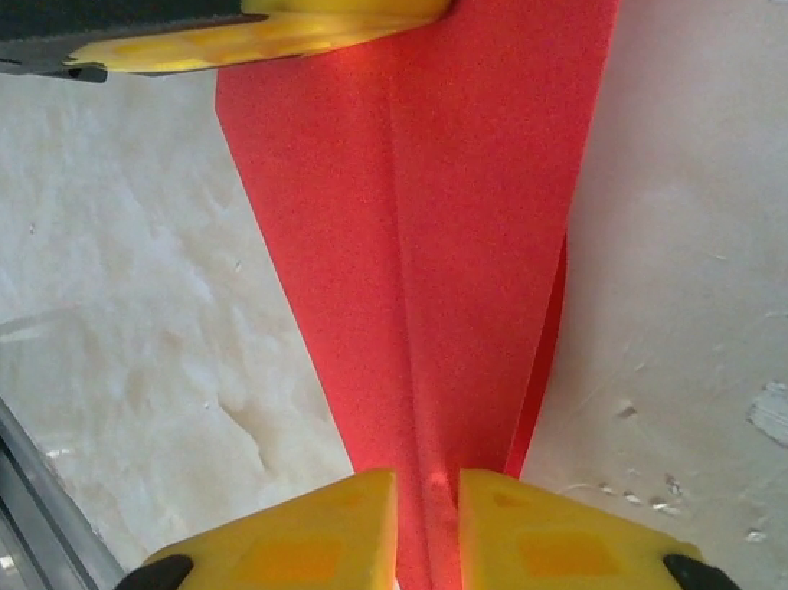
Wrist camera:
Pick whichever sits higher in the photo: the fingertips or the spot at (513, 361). The spot at (513, 361)
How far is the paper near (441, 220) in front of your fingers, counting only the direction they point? About 2.8 cm
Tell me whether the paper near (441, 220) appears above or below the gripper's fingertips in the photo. Above
